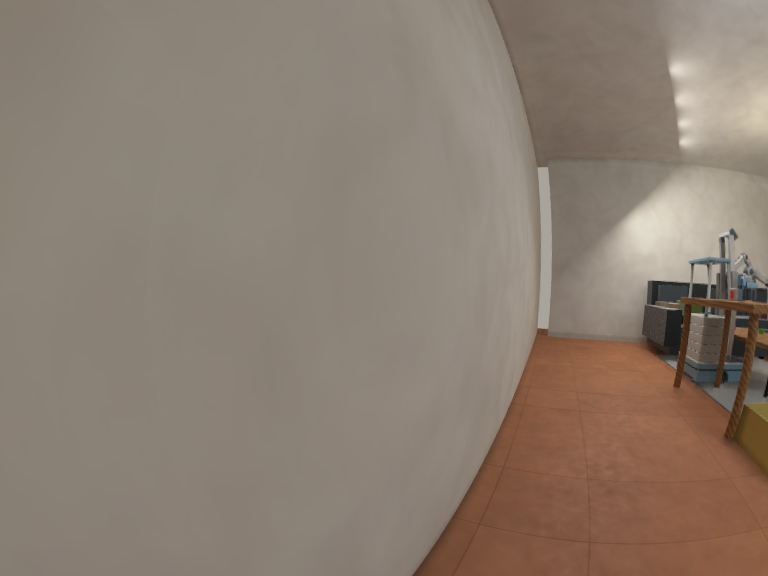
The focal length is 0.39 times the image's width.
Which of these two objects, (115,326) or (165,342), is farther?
(165,342)

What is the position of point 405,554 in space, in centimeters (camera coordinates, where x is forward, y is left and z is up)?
(49.0, -4.9, -60.4)

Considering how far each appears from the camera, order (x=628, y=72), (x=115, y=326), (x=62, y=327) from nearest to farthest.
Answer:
(x=62, y=327)
(x=115, y=326)
(x=628, y=72)

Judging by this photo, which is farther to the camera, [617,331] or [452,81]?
[617,331]

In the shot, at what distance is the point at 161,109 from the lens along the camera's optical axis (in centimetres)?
12.5

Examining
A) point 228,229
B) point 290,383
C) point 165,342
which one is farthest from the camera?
point 290,383

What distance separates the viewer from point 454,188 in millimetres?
566

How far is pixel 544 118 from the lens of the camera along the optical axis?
10.098 ft

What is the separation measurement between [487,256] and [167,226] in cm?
81.5

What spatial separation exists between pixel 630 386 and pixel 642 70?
3.024 m

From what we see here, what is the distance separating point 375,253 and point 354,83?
20.0cm

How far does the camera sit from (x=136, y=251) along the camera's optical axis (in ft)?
0.421

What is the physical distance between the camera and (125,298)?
0.124 meters

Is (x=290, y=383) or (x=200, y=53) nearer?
(x=200, y=53)

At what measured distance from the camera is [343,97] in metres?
0.270

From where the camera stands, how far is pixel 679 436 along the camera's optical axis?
0.953m

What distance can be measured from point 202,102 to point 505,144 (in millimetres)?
1378

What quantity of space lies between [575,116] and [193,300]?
4.296 m

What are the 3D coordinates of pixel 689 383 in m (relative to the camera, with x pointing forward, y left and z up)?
(1.609, -2.783, -0.870)

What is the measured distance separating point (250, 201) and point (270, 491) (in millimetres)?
243

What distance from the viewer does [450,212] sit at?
0.547 m

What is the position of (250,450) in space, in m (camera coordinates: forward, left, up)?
(0.197, 0.106, -0.129)

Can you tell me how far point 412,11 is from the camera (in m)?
0.396
